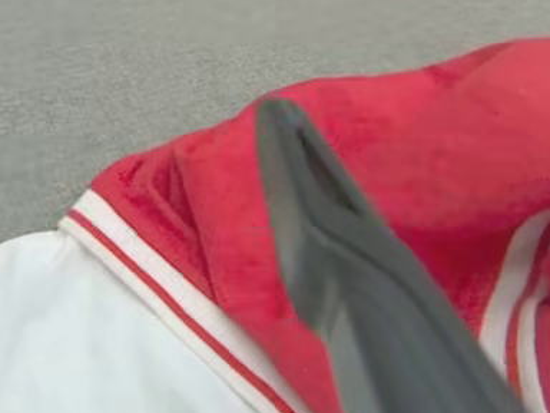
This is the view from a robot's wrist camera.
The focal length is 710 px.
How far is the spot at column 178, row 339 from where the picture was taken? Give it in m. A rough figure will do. Its depth is about 0.24 m.
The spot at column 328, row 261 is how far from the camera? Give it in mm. Roughly 84 mm.
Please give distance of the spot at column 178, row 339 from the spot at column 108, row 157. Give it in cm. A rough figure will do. My estimate is 9 cm.
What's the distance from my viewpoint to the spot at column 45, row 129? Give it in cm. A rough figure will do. Depth: 29 cm.
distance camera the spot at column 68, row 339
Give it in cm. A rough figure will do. The spot at column 68, row 339 sits about 22 cm away.
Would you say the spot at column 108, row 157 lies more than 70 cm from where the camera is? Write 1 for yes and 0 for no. 0
